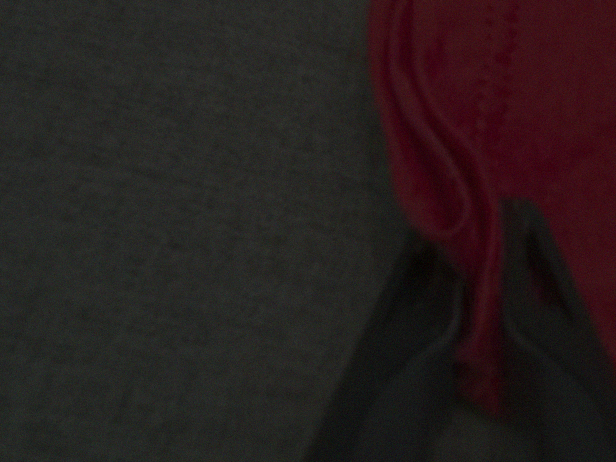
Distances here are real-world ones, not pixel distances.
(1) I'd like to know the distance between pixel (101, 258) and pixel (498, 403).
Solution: Just about 5.3 cm.
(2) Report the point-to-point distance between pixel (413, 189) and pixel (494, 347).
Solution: I get 2.4 cm.
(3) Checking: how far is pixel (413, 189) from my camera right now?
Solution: 9.3 cm, roughly.
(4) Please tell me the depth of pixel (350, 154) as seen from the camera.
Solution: Pixel (350, 154) sits about 10.0 cm away.
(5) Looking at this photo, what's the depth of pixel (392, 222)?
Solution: 9.6 cm.
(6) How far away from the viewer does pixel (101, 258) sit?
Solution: 9.5 cm from the camera.
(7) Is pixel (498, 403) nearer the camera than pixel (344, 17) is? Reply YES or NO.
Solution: YES.
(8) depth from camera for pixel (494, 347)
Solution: The camera is 8.3 cm from pixel (494, 347).
